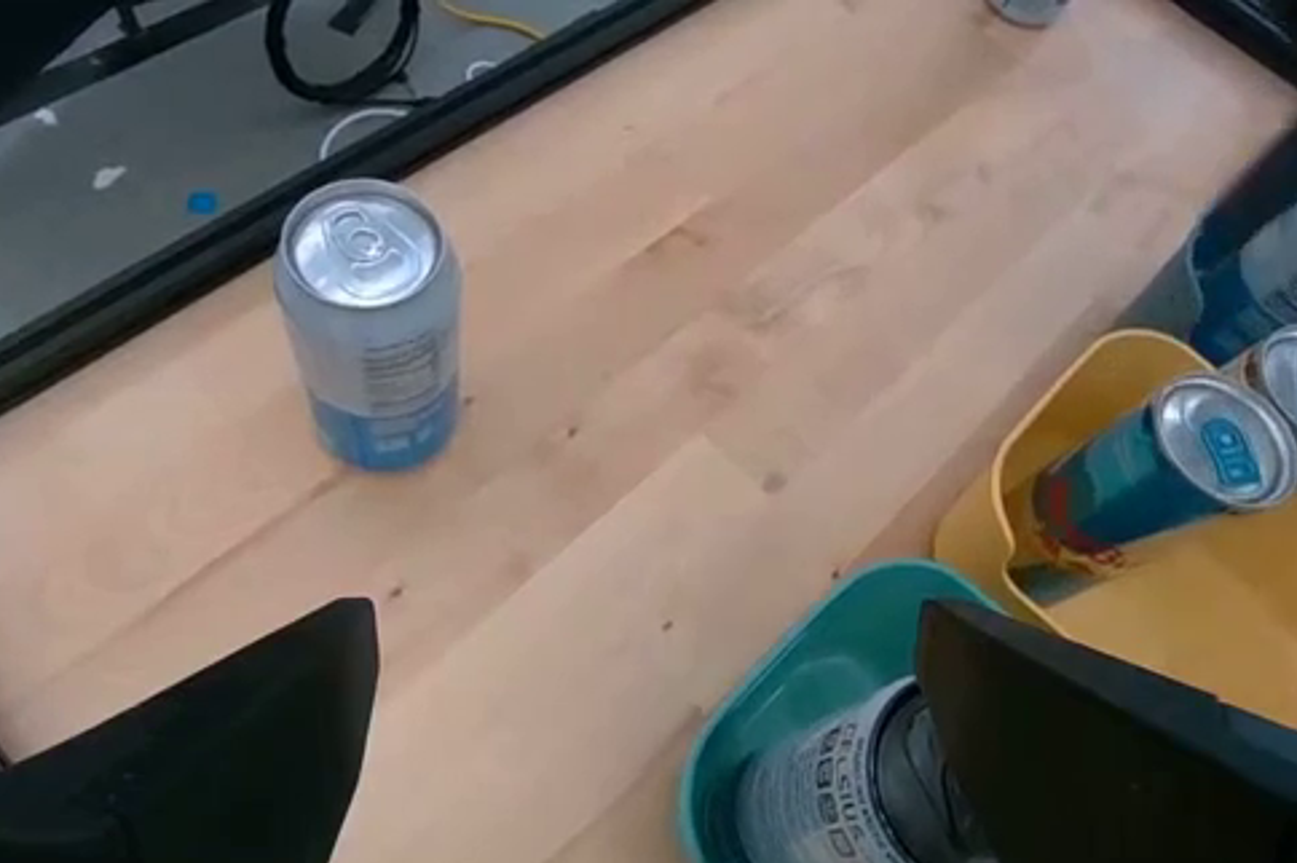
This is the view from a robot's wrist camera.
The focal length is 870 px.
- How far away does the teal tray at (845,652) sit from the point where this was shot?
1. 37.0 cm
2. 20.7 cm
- 1. 37.0 cm
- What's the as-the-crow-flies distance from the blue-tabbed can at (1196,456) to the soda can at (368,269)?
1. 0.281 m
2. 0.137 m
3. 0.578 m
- 1. 0.281 m
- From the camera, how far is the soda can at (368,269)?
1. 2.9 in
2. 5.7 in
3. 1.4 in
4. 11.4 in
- 4. 11.4 in
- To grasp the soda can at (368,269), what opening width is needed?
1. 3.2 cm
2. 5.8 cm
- 2. 5.8 cm
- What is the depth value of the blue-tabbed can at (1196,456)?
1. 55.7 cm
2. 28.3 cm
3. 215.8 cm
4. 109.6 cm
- 2. 28.3 cm
